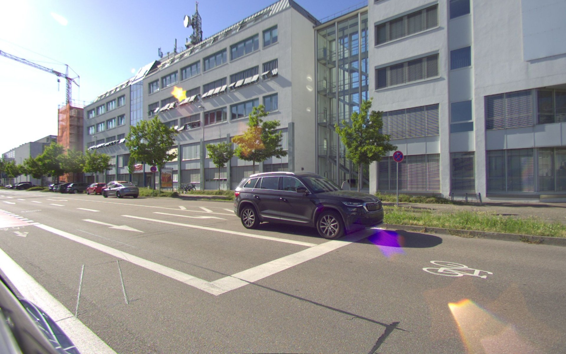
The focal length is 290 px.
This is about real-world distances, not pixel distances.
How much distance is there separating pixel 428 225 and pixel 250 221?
496 centimetres

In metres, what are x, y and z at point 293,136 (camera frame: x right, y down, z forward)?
(1.46, -3.87, 29.33)

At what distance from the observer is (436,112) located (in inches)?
933

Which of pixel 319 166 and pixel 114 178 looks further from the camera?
pixel 114 178

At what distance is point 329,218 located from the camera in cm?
703

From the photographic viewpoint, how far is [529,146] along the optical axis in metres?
17.8

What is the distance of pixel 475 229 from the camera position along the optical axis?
722 cm

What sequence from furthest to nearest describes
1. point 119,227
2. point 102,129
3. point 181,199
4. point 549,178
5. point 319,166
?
point 102,129 → point 319,166 → point 181,199 → point 549,178 → point 119,227

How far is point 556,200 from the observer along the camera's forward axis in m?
17.4

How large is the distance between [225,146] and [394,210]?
23752 millimetres

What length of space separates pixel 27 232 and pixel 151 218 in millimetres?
3931

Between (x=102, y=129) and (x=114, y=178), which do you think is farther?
(x=102, y=129)

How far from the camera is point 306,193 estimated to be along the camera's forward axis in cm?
757

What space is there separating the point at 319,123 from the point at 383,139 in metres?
14.2

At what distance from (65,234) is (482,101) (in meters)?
23.2

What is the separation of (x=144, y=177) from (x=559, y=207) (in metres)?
50.2

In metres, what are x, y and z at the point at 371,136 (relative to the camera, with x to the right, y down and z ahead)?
(6.15, -2.55, 19.45)

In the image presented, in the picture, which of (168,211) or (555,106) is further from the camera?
(555,106)

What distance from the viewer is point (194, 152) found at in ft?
131

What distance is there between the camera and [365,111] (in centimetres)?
2041

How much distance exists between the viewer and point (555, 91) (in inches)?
701

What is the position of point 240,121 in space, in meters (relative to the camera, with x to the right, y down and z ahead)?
(-4.41, -6.11, 34.06)

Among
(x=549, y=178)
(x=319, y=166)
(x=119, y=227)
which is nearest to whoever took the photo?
(x=119, y=227)
